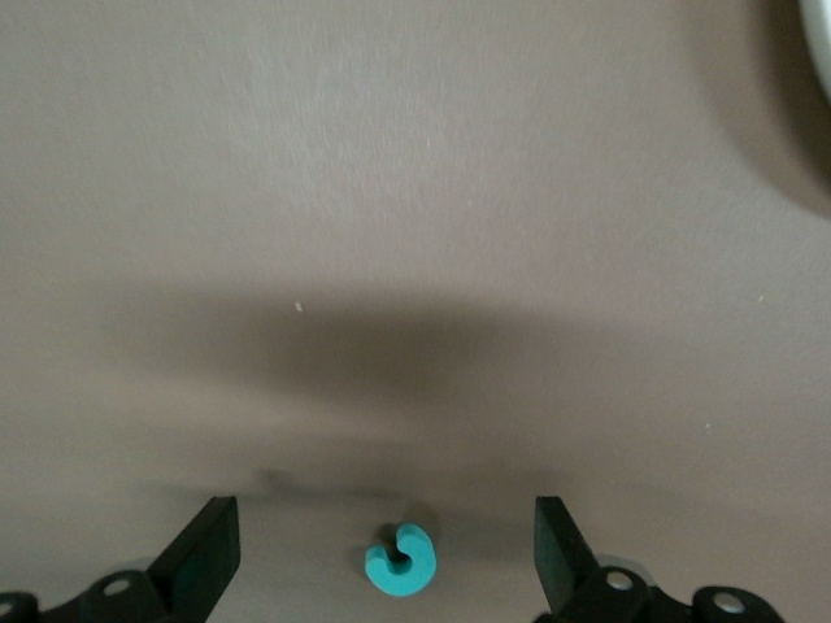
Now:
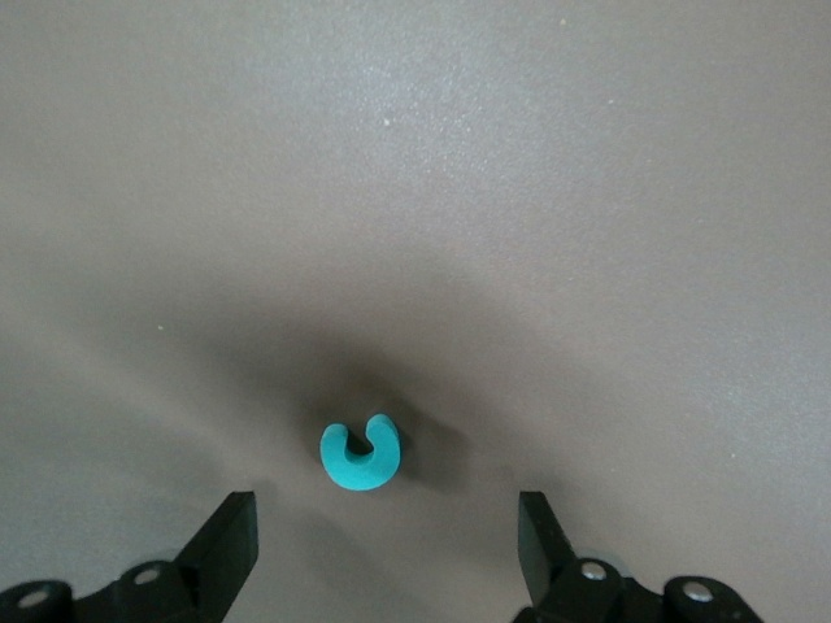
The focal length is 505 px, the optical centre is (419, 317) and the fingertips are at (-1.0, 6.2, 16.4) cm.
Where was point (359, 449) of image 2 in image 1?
[400, 558]
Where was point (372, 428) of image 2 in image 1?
[402, 542]
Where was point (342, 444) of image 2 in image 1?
[383, 563]
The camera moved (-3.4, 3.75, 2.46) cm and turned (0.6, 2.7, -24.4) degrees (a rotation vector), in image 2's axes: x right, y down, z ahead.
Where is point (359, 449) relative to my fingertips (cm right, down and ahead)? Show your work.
In image 1: (400, 558)
Lens distortion: small
Without the rotation = (400, 558) rotated by (-0.6, -2.7, 24.4) degrees = (276, 531)
Disparity in x = 276 − 359 = -83 px
Pixels from centre = 276 − 419 = -143 px
Depth = (focal length × move right − pixels from centre × move ahead) ÷ disparity = (505 × (-3.4) − (-143) × 2.46) ÷ (-83) = (-1717 − (-351.78)) ÷ (-83) = -1365.22 ÷ (-83) = 16.4 cm
Right of the camera = (x − centre x) × depth ÷ focal length = (359 − 419) × 16.4 ÷ 505 = -1.9 cm
Down from the camera = (y − centre y) × depth ÷ focal length = (449 − 317) × 16.4 ÷ 505 = 4.3 cm
From the fingertips = (right, down, depth) − fingertips = (-1.9, 4.3, 16.4) − (-1.0, 6.2, 16.4) = (-0.9, -1.9, 0.0) cm
If I closed now, would that point be between the fingertips? no
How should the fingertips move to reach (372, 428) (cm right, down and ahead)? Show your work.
In image 1: (402, 542)
Lens distortion: small
Without the rotation = (402, 542) rotated by (-0.6, -2.7, 24.4) degrees = (285, 517)
Disparity in y = 517 − 428 = 89 px
Pixels from centre = 517 − 317 = 200 px
Depth = (focal length × move down − pixels from centre × move ahead) ÷ disparity = (505 × 3.75 − 200 × 2.46) ÷ 89 = (1893.75 − 492) ÷ 89 = 1401.75 ÷ 89 = 15.8 cm
Right of the camera = (x − centre x) × depth ÷ focal length = (372 − 419) × 15.8 ÷ 505 = -1.5 cm
Down from the camera = (y − centre y) × depth ÷ focal length = (428 − 317) × 15.8 ÷ 505 = 3.5 cm
From the fingertips = (right, down, depth) − fingertips = (-1.5, 3.5, 15.8) − (-1.0, 6.2, 16.4) = (-0.5, -2.7, -0.6) cm
If I closed now, would that point be between the fingertips? no
